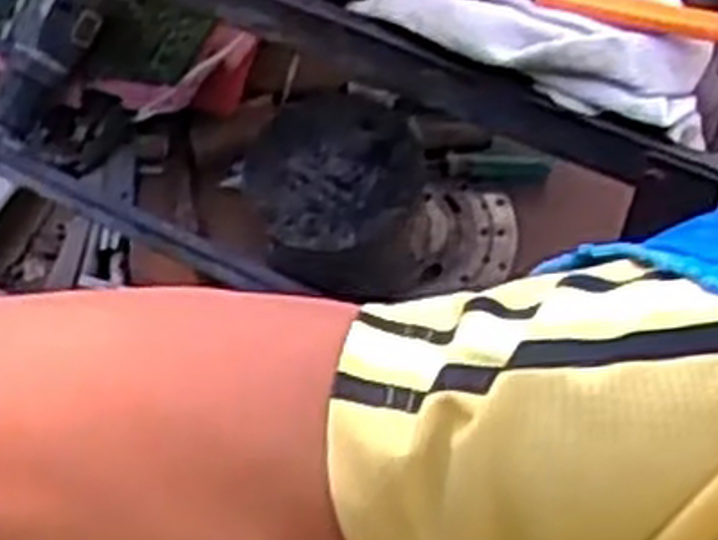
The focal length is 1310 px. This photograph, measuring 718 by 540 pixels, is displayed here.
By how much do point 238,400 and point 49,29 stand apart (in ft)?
2.094

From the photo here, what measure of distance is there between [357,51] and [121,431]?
1.171ft

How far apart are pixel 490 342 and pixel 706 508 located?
0.241 feet

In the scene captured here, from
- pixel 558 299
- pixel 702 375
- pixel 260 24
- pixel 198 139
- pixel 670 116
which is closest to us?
pixel 702 375

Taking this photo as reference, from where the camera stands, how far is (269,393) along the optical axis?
1.187 ft

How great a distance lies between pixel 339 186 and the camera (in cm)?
88.8

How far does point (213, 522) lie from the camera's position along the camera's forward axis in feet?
1.181

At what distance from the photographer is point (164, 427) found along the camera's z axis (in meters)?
0.344

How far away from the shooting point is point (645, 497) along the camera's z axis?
34.1 centimetres

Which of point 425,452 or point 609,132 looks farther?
point 609,132

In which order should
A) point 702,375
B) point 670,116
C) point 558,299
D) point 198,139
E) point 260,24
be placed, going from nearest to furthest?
point 702,375
point 558,299
point 670,116
point 260,24
point 198,139

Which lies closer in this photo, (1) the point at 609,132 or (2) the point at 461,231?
(1) the point at 609,132

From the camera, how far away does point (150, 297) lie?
38.3 cm

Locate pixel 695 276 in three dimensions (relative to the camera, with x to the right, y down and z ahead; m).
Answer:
(0.087, 0.001, 0.345)

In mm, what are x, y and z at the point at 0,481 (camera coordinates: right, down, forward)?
(-89, 52, 325)

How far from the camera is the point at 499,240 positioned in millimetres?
967

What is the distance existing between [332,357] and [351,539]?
0.054m

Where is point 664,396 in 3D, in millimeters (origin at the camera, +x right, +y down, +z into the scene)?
(76, 31, 332)

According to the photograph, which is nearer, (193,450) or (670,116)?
(193,450)

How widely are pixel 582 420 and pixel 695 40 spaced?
0.311m

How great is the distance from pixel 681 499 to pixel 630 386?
30mm

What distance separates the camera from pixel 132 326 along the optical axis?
1.173 feet

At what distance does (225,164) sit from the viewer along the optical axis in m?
0.997
